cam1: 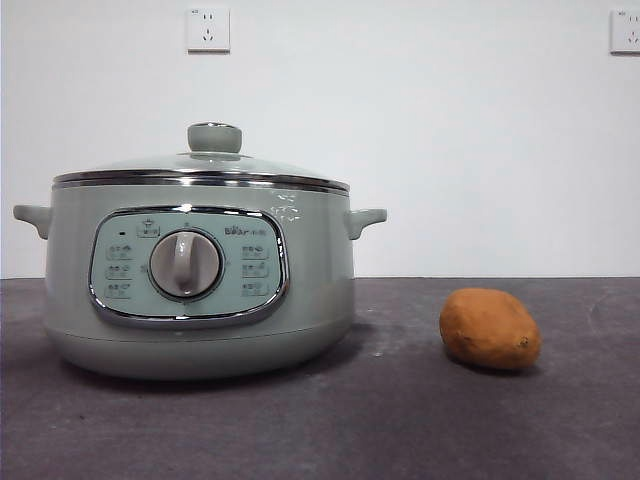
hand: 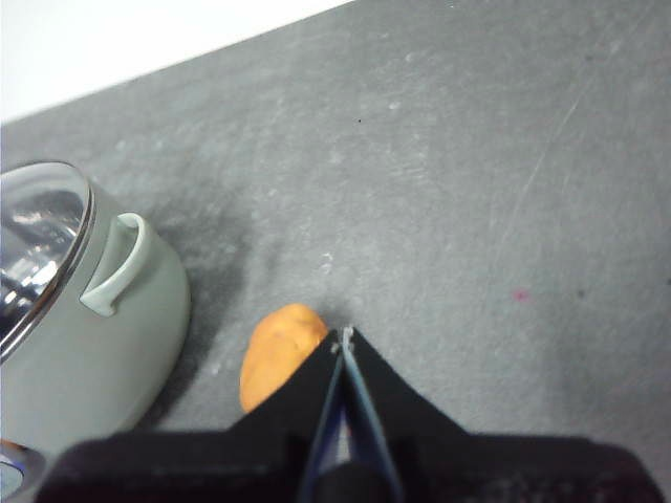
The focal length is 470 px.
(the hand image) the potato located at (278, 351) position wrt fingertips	2 inches left, then 4 inches down, then 6 inches forward
